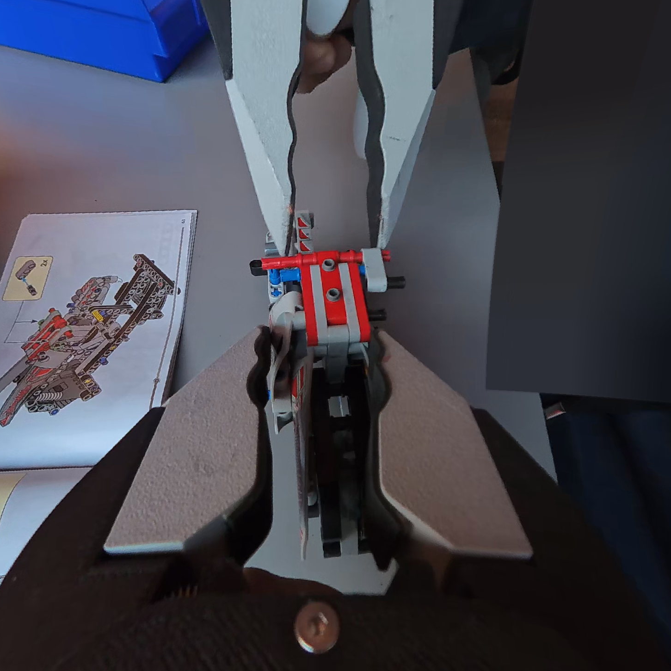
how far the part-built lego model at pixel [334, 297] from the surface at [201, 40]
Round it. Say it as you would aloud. forty-one centimetres
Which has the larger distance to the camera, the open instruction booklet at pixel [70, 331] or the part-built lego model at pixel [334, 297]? the open instruction booklet
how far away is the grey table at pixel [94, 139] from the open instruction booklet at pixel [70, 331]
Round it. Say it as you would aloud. nineteen centimetres
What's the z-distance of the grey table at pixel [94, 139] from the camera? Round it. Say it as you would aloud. thirty-three centimetres
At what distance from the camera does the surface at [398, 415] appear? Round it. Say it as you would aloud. nine centimetres
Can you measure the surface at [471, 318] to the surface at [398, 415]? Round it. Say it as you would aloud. nineteen centimetres
